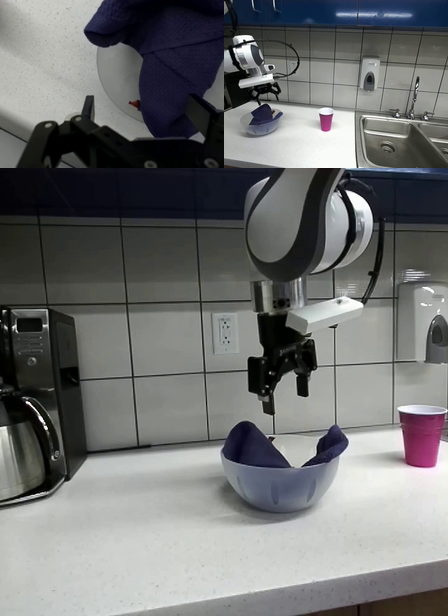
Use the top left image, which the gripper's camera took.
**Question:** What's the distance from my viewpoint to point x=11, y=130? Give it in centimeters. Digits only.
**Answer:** 46.5

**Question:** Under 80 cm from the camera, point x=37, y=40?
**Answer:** Yes.

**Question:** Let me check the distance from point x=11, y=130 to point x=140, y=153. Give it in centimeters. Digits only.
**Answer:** 49.6

